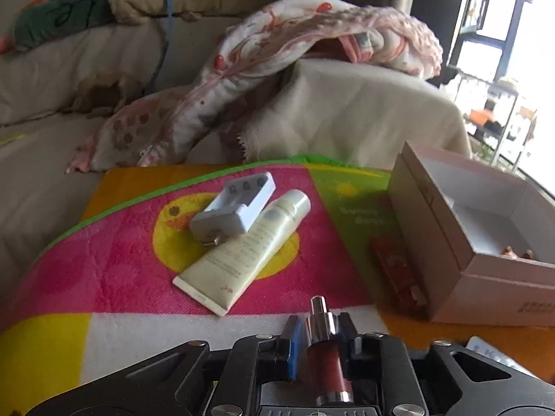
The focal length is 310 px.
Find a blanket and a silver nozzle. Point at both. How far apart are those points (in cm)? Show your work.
Blanket: pixel (278, 34), depth ≈ 35.3 cm
Silver nozzle: pixel (321, 328), depth ≈ 12.6 cm
Offset across the image ≈ 33.5 cm
Depth offset = 35.3 − 12.6 = 22.7 cm
Total distance = √(offset across the image² + depth offset²) = √(33.5² + 22.7²) = 40.5 cm
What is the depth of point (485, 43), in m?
1.975
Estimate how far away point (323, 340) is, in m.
0.122
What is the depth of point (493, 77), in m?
2.008
